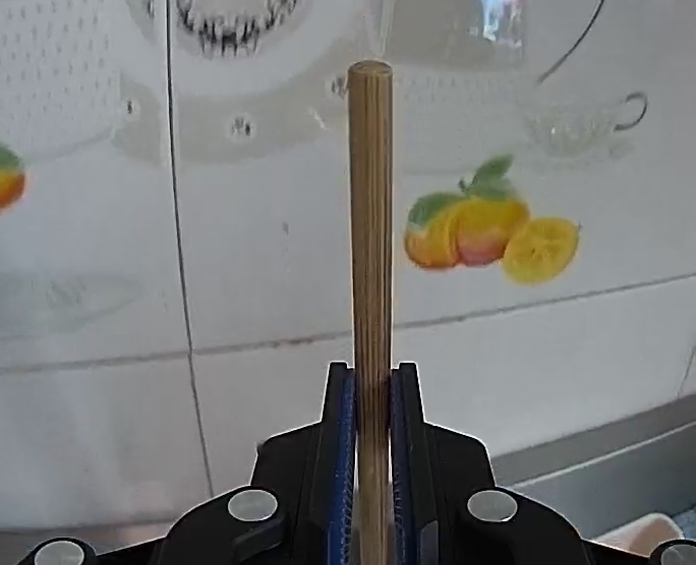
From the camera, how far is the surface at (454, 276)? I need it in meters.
roughly 0.298 m
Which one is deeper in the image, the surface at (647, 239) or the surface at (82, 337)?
the surface at (647, 239)
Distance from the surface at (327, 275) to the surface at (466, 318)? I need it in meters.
roughly 0.081 m
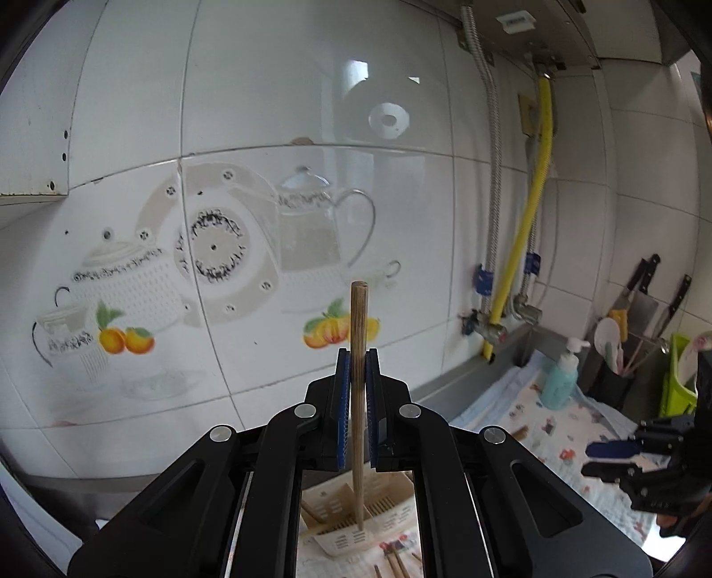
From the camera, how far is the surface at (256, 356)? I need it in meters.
roughly 0.272 m
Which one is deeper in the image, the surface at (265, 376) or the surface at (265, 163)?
the surface at (265, 376)
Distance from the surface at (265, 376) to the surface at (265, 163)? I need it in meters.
roughly 0.222 m
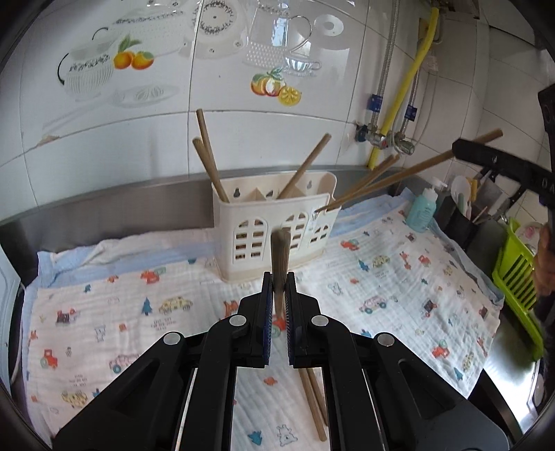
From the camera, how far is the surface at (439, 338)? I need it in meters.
roughly 0.250 m
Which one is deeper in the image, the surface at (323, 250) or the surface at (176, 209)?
the surface at (323, 250)
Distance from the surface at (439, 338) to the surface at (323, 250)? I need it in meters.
roughly 0.278 m
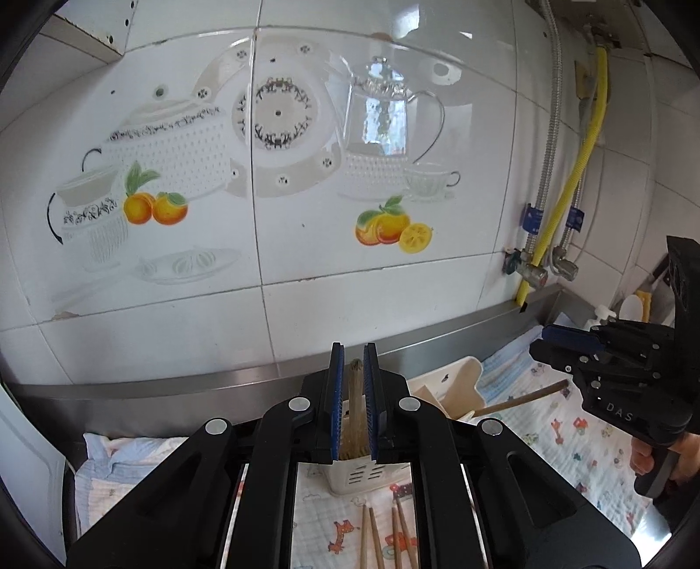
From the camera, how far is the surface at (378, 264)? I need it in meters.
roughly 0.301 m
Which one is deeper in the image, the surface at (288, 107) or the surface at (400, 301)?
the surface at (400, 301)
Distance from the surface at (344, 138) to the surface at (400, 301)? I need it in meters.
roughly 0.209 m
